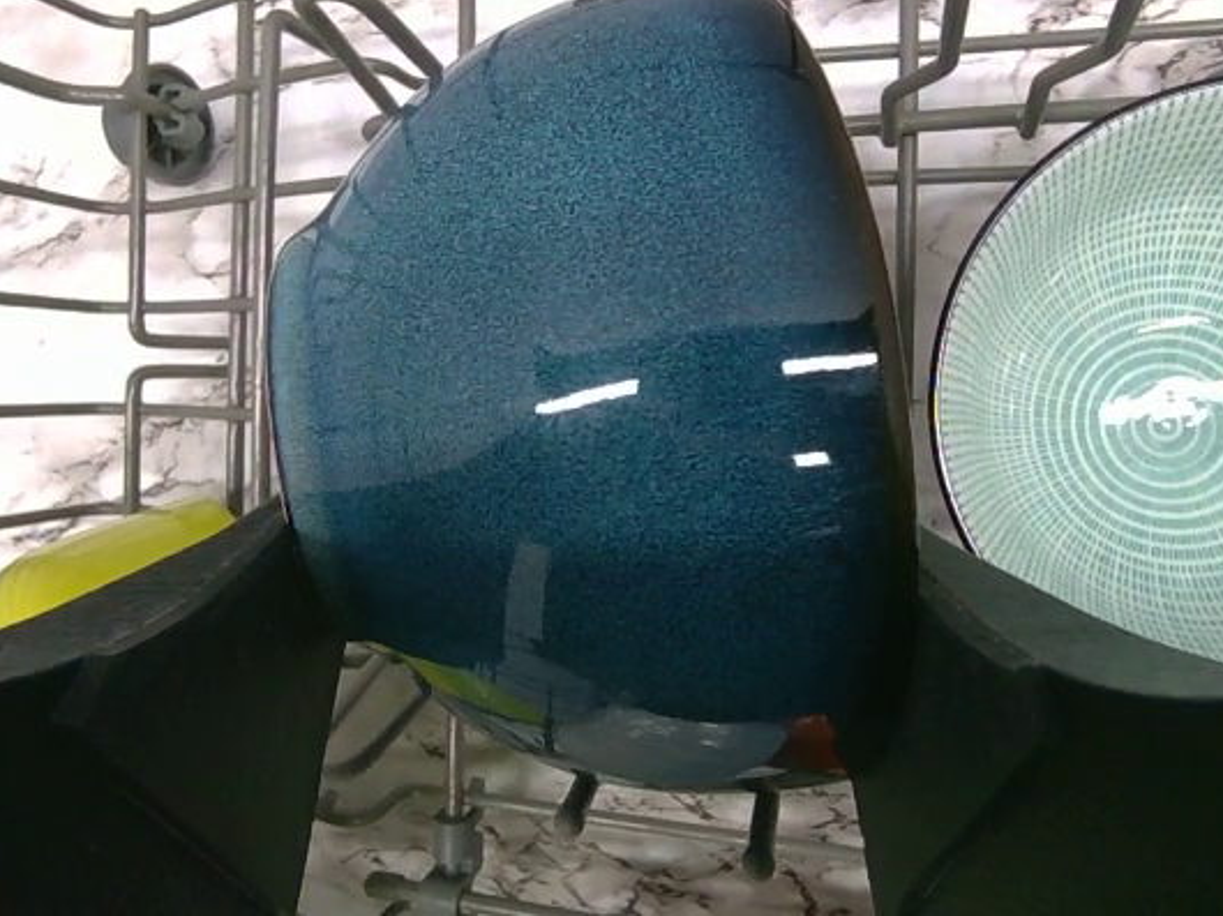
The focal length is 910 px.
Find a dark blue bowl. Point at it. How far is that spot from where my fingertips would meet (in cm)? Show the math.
Where the fingertips would meet: at (591, 488), depth ≈ 14.9 cm
Dark blue bowl: at (591, 391), depth ≈ 8.8 cm
Ahead = object depth - fingertip depth = 8.8 - 14.9 = -6.1 cm
Right of the fingertips ≈ 0.3 cm
Down from the fingertips ≈ -1.7 cm
Total distance = sqrt(ahead^2 + right^2 + down^2) = sqrt((-6.1)^2 + 0.3^2 + (-1.7)^2) = 6.3 cm
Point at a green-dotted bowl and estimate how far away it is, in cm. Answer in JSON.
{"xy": [1150, 349], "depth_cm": 18.6}
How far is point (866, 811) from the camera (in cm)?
11.6
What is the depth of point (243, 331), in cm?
29.3
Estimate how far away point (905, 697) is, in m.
0.099
